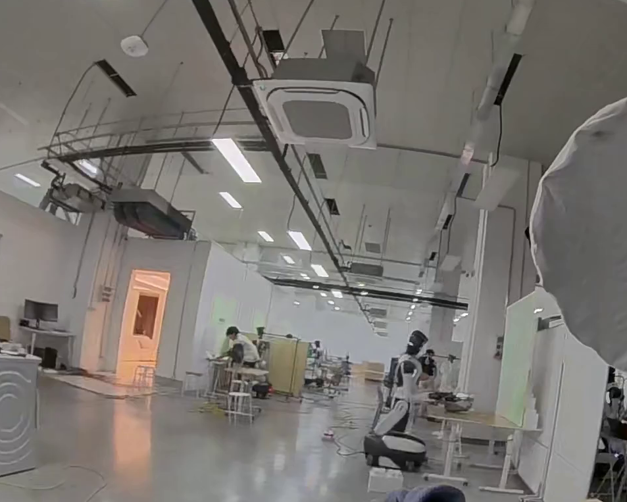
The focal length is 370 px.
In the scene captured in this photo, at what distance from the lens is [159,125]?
6936 millimetres

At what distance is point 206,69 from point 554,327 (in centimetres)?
594.6

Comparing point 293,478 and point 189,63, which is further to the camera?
point 189,63

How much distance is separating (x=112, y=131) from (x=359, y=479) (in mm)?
7887

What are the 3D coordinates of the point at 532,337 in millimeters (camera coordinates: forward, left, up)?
(3256, -2209, -811)

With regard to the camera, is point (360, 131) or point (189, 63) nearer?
point (360, 131)

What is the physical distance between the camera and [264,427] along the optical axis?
16.017ft

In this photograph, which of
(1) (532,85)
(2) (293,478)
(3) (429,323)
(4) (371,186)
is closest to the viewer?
(2) (293,478)

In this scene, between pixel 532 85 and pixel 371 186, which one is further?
pixel 371 186

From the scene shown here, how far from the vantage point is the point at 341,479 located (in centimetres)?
310.6

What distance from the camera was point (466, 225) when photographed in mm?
6784

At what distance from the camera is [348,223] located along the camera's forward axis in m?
8.065

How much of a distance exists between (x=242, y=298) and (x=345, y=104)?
208.44 inches

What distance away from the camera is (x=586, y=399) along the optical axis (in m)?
2.024

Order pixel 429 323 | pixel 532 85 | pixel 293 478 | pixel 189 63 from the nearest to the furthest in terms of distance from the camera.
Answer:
1. pixel 293 478
2. pixel 532 85
3. pixel 189 63
4. pixel 429 323

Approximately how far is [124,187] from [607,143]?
8.005m

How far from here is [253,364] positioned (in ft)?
20.321

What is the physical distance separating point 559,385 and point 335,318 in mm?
4735

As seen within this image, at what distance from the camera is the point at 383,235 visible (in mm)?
7757

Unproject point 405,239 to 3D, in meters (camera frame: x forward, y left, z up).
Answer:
(7.614, -1.879, 0.259)

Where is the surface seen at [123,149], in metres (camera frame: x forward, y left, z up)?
(5.417, 2.981, 1.678)

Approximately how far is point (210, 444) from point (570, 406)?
3754mm

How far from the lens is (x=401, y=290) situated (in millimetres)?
7147
